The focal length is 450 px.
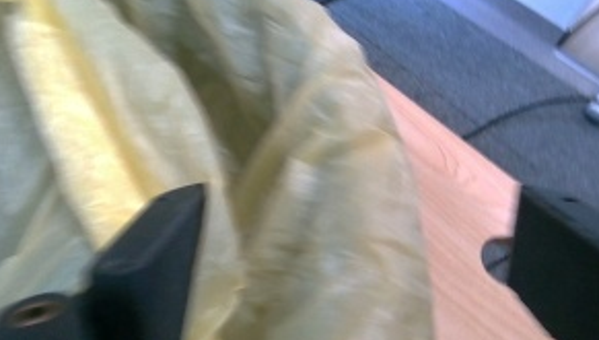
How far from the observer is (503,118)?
1.367 metres

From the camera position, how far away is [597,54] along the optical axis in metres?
1.569

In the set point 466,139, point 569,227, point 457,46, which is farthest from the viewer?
point 457,46

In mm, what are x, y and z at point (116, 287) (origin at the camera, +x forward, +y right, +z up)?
(63, -26, -16)

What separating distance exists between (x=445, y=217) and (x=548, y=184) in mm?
988

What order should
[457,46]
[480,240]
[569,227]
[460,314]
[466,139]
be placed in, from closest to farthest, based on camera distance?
[569,227] → [460,314] → [480,240] → [466,139] → [457,46]

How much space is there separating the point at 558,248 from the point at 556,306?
1.1 centimetres

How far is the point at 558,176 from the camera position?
1.254 metres

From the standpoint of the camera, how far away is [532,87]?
57.11 inches

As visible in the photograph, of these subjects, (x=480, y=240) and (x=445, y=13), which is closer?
(x=480, y=240)

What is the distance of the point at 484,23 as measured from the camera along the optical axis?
1.622 meters

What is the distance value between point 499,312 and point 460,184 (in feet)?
0.433

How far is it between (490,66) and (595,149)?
1.381ft

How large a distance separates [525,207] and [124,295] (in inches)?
3.05

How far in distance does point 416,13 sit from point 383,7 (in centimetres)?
12.2

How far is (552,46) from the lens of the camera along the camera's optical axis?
156.1cm

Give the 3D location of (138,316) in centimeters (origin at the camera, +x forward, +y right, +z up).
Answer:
(6.5, -2.3, -2.1)

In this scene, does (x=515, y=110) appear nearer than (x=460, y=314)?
No

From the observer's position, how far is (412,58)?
149.1cm

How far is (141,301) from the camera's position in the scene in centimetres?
6.5

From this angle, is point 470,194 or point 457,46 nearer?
point 470,194

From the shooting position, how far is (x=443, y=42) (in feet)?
5.085

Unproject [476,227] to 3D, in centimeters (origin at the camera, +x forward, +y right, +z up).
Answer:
(42.2, 17.1, -5.6)
